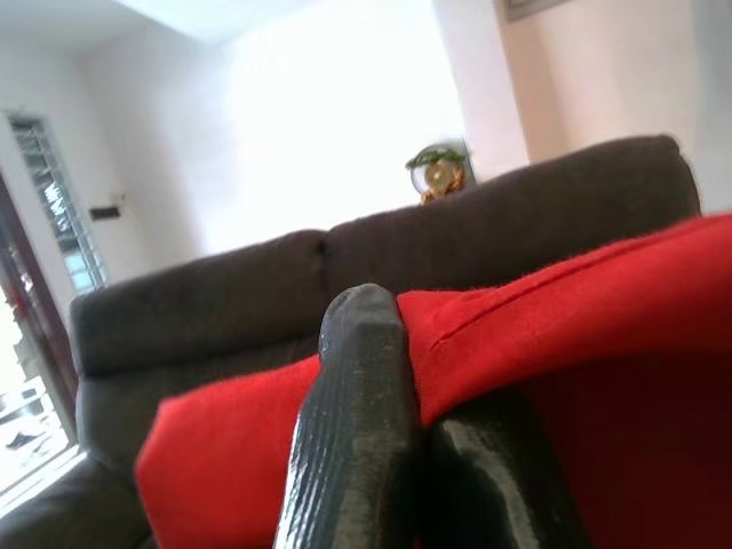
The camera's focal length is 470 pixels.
In this photo, of the surface at (222, 444) and the surface at (500, 200), the more distant one is the surface at (500, 200).
From the viewpoint of this photo, the surface at (598, 177) is 0.843 meters away.
Measured point to point, the surface at (500, 200) and the surface at (383, 221) are 0.231 meters apart.
In the depth comparison of the surface at (698, 261) and the surface at (386, 217), the closer one is the surface at (698, 261).
The camera is separated from the surface at (591, 185) by 0.843 meters.
The surface at (383, 221) lies at roughly 0.945 meters from the camera.
